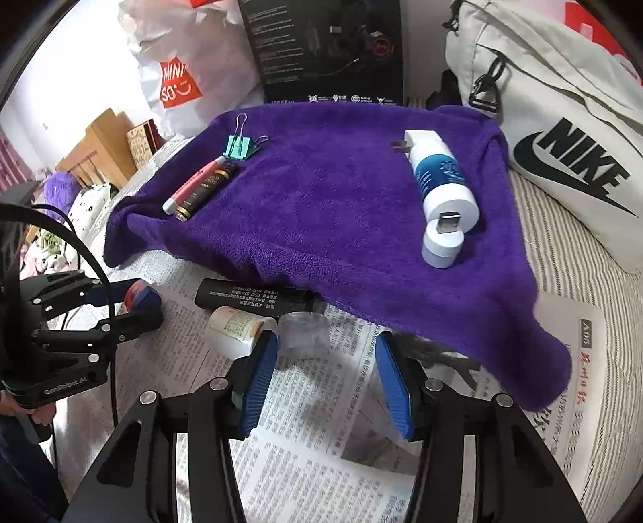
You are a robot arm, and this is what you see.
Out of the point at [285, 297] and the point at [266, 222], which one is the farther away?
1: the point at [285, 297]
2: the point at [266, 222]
2
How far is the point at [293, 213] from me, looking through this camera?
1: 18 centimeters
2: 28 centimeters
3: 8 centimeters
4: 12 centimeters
1
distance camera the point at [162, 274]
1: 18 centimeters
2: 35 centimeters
1
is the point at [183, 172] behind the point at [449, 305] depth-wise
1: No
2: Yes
2
